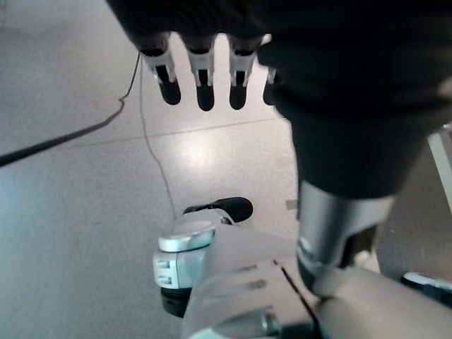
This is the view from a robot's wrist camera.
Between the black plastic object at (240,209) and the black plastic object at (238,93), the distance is 43.4 cm.
